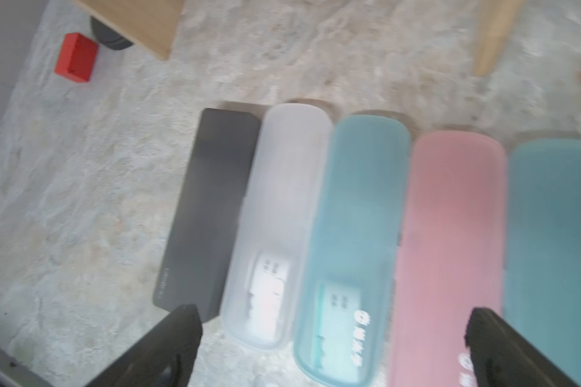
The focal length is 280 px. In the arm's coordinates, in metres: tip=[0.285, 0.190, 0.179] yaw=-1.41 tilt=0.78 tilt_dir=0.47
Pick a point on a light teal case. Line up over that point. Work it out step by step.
Light teal case: pixel (345, 301)
Going straight down, the gripper lands at: (390, 270)
Gap right in the image ≈ -0.039 m
Gap up in the image ≈ -0.024 m
Image right, in the arm's axes = (cos(yaw), sin(yaw)) = (cos(-1.41), sin(-1.41)) = (0.160, -0.987)
Image up, in the arm's axes = (-sin(yaw), cos(yaw)) = (0.987, 0.160)
Move = gap right × image right + gap up × image up = -0.039 × (0.160, -0.987) + (-0.024) × (0.987, 0.160) = (-0.030, 0.035) m
Target = tip + move = (0.285, 0.190) + (-0.030, 0.035) = (0.255, 0.225) m
Distance to move = √((-0.030)² + 0.035²) = 0.046 m
Lined up already (within 0.02 m)? 0.046 ≥ 0.02, so no
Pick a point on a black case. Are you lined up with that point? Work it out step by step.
Black case: pixel (197, 255)
Going straight down, the gripper lands at: (390, 270)
Gap right in the image ≈ -0.188 m
Gap up in the image ≈ 0.009 m
Image right, in the arm's axes = (cos(yaw), sin(yaw)) = (cos(-1.41), sin(-1.41)) = (0.160, -0.987)
Image up, in the arm's axes = (-sin(yaw), cos(yaw)) = (0.987, 0.160)
Move = gap right × image right + gap up × image up = -0.188 × (0.160, -0.987) + 0.009 × (0.987, 0.160) = (-0.021, 0.187) m
Target = tip + move = (0.285, 0.190) + (-0.021, 0.187) = (0.264, 0.377) m
Distance to move = √((-0.021)² + 0.187²) = 0.188 m
Lined up (within 0.02 m)? 0.188 ≥ 0.02, so no
